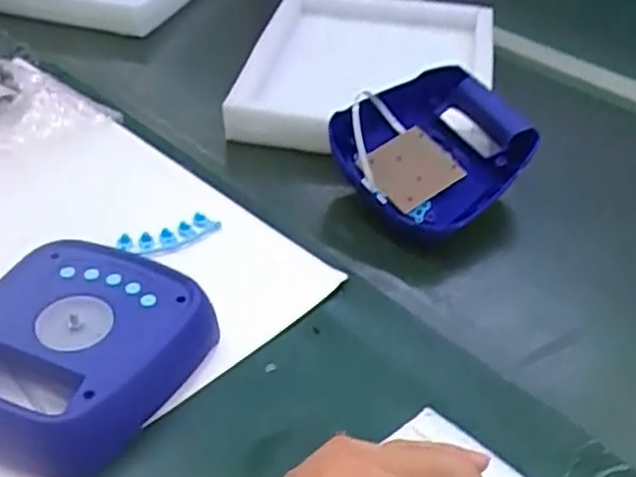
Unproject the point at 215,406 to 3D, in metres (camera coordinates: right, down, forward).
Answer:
(-0.074, 0.121, 0.504)

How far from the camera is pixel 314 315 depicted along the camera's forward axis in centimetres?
56.6

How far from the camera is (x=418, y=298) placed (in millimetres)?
603

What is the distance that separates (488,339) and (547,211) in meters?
0.20

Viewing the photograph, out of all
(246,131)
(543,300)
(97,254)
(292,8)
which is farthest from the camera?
(292,8)

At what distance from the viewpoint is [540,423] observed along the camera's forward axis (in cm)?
48.9

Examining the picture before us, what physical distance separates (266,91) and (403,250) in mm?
377

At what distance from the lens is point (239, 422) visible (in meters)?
0.49

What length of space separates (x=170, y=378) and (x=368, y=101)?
1.148 feet

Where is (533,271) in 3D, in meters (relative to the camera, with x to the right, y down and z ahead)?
(0.199, 0.030, 0.644)

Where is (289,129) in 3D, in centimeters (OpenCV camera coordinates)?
(-3.3, -12.4, 79.1)

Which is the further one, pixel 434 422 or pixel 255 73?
pixel 255 73

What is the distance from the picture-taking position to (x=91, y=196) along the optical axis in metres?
0.81

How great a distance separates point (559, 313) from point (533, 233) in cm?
10.6

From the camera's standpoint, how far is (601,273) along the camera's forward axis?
25.27 inches

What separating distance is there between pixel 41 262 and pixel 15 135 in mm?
194

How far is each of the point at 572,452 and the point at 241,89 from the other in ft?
1.79

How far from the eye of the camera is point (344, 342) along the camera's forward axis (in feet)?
1.79

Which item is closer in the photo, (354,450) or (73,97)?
(354,450)

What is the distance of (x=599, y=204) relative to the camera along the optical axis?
0.73m

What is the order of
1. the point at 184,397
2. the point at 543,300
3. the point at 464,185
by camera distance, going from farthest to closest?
1. the point at 464,185
2. the point at 543,300
3. the point at 184,397

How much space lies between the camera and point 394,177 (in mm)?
666
